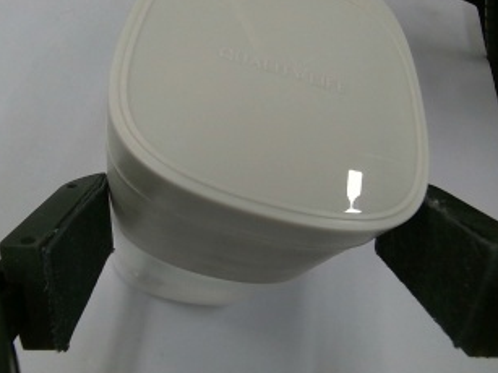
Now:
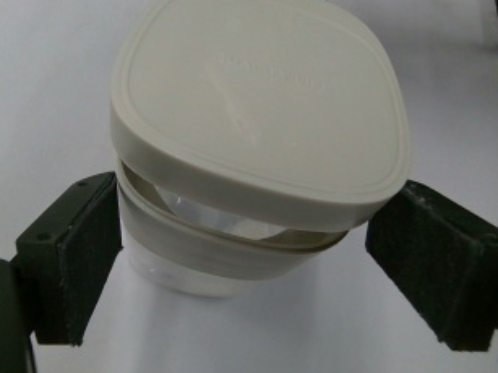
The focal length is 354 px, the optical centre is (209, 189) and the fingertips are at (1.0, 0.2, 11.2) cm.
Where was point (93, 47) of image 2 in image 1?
[75, 36]
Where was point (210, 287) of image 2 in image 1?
[200, 293]
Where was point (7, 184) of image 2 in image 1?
out of view
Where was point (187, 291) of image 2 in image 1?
[177, 299]
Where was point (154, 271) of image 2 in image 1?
[140, 276]
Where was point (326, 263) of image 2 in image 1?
[324, 269]
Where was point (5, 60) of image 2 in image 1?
out of view
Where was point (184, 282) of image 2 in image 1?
[175, 289]
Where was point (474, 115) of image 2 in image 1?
[465, 121]
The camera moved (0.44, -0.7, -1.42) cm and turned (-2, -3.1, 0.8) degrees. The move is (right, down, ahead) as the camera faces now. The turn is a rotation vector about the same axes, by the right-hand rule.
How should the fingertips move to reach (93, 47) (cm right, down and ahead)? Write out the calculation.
In image 1: (75, 36)
Lens distortion: small
With the camera's turn undone = (75, 36) rotated by (2, 3.1, -0.8) degrees = (92, 26)
Parallax in y = 26 - 47 = -21 px
Pixels from centre = 26 - 189 = -163 px
Depth = (focal length * move down - pixels from centre * move ahead) / parallax = (354 * (-0.7) - (-163) * (-1.42)) / (-21) = (-247.8 - 231.46) / (-21) = -479.26 / (-21) = 22.8 cm
Right of the camera = (x - centre x) * depth / focal length = (93 - 209) * 22.8 / 354 = -7.5 cm
Down from the camera = (y - centre y) * depth / focal length = (47 - 189) * 22.8 / 354 = -9.1 cm
Offset = (right, down, depth) - fingertips = (-7.5, -9.1, 22.8) - (1.0, 0.2, 11.2) = (-8.5, -9.3, 11.6) cm
Between the fingers? no
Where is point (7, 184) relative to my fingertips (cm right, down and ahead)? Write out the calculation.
In image 1: out of view, so can't triangulate
Depth ≈ 19.0 cm
Right of the camera = (x - centre x) * depth / focal length = (7 - 209) * 19.0 / 354 = -10.8 cm
Down from the camera = (y - centre y) * depth / focal length = (184 - 189) * 19.0 / 354 = -0.3 cm
Offset = (right, down, depth) - fingertips = (-10.8, -0.3, 19.0) - (1.0, 0.2, 11.2) = (-11.8, -0.5, 7.8) cm
Between the fingers? no
